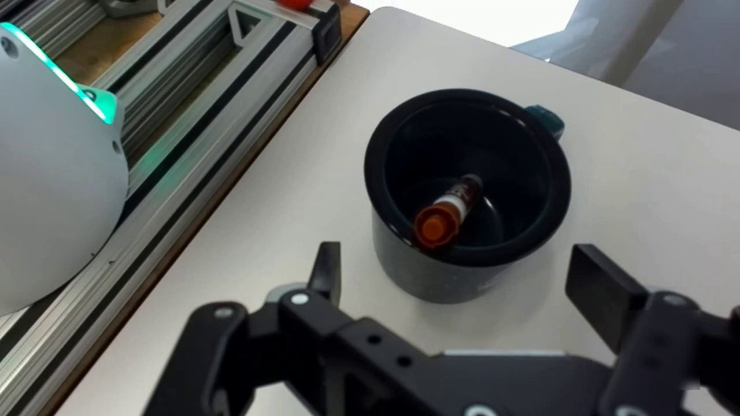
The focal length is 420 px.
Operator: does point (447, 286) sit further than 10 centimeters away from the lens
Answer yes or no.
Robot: Yes
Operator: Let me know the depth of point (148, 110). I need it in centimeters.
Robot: Approx. 31.9 centimeters
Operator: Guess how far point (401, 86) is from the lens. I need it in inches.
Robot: Approx. 14.0 inches
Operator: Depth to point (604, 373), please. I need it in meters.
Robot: Approx. 0.086 meters
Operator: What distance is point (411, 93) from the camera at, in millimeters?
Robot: Approx. 353 millimeters
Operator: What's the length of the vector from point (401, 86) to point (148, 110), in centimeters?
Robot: Approx. 19.8 centimeters
